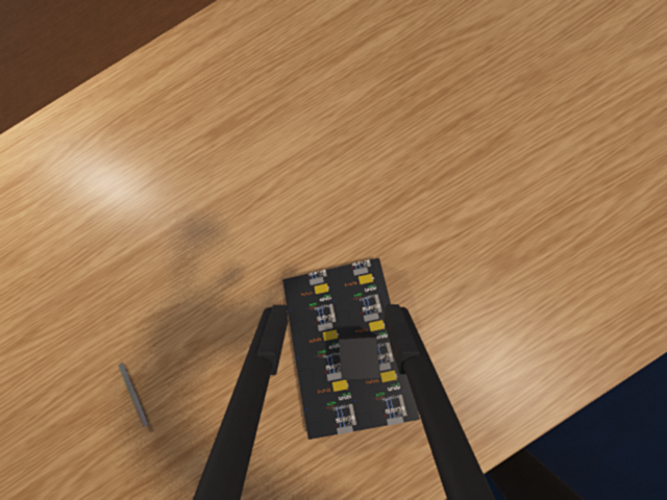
Q1. Fingertips: closer than 0.8 m to the driver bit seen at [133, 395]?
a. Yes
b. No
A1. a.

Q2. Before approaching the book seen at [317, 351], how far must I move horizontally and vertically to be lined up?
a. 0.018 m to the left / 0.139 m up
b. 0.018 m to the left / 0.139 m down
A2. b.

Q3. Is the block seen at [359, 357] less than 0.11 m from the gripper's fingertips?
a. Yes
b. No
A3. b.

Q4. Left or right: which way must the jaws travel to line up with the spot at pixel [463, 326]?
a. left
b. right
A4. b.

Q5. Tell me whether the spot at pixel [217, 373] is above or below the gripper axis in the wrist view, and how far.
a. 0.181 m down
b. 0.181 m up
A5. a.

